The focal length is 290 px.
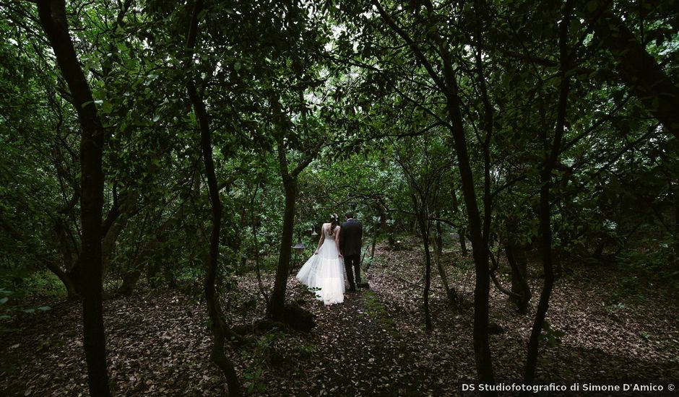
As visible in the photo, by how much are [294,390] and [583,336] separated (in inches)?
266

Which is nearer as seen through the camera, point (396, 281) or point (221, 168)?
point (221, 168)

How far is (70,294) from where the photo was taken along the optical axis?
24.3 feet

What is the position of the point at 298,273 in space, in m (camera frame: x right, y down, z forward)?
(-1.38, 2.55, 9.83)

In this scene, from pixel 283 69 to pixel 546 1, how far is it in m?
2.53

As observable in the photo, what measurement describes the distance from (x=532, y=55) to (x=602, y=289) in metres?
10.4

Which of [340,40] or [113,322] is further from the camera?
[113,322]

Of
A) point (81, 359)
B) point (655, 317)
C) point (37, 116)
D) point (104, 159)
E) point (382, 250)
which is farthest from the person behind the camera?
point (382, 250)

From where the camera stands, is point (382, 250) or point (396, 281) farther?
point (382, 250)

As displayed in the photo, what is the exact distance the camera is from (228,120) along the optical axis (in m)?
2.84

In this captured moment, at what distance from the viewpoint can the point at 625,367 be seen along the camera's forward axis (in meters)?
4.89

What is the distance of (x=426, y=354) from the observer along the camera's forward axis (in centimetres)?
529

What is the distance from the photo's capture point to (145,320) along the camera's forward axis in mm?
6371

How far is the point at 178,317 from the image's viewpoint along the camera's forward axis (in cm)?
647

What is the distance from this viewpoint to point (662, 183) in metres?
2.10

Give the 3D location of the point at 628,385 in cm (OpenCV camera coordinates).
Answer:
(407, 264, 410)

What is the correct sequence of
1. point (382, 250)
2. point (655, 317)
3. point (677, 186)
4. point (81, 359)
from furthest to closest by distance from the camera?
point (382, 250), point (655, 317), point (81, 359), point (677, 186)

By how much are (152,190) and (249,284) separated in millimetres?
7378

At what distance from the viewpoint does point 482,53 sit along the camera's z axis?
12.7ft

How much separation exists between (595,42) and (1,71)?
916 centimetres

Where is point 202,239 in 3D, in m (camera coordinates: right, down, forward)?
(-1.67, 0.50, 3.56)

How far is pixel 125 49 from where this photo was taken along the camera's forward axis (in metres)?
2.22

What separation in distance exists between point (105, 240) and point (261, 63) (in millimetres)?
7585
